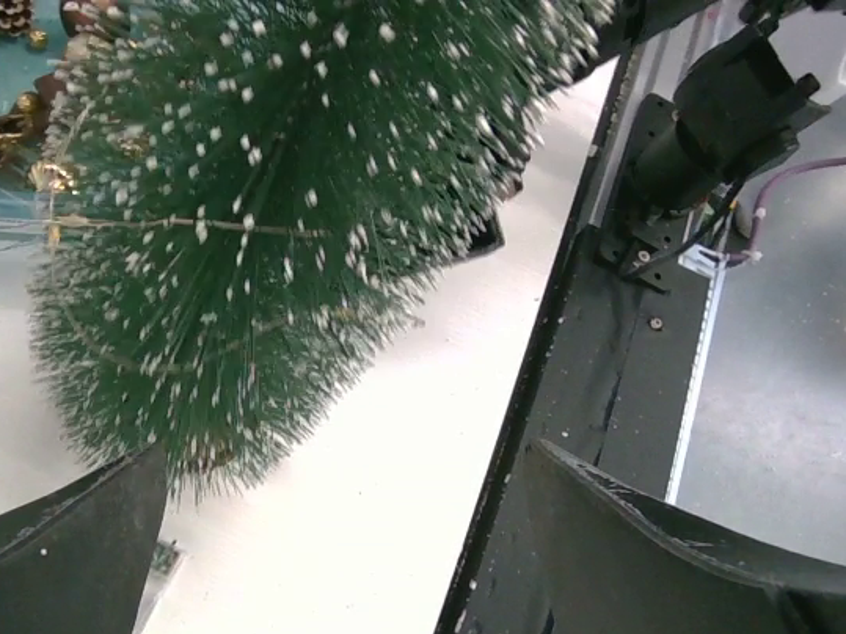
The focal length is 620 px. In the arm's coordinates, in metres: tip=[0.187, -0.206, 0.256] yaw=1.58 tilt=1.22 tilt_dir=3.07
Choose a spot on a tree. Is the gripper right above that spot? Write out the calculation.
Tree: at (286, 160)
Where the gripper would land: (264, 539)
Gap right in the picture ≈ -0.016 m (measured in the arm's xy plane; from this camera angle, the point appears right of the landing spot)
Gap up in the picture ≈ 0.080 m
Picture right, in the arm's axes = (cos(yaw), sin(yaw)) = (cos(1.58), sin(1.58)) = (-0.009, 1.000)
Picture up, in the arm's axes = (-sin(yaw), cos(yaw)) = (-1.000, -0.009)
Move = gap right × picture right + gap up × picture up = -0.016 × (-0.009, 1.000) + 0.080 × (-1.000, -0.009) = (-0.080, -0.017) m
Target = tip + move = (0.187, -0.206) + (-0.080, -0.017) = (0.107, -0.223) m
Distance to move = √((-0.080)² + (-0.017)²) = 0.082 m
Lined up (within 0.02 m)? 0.082 ≥ 0.02, so no
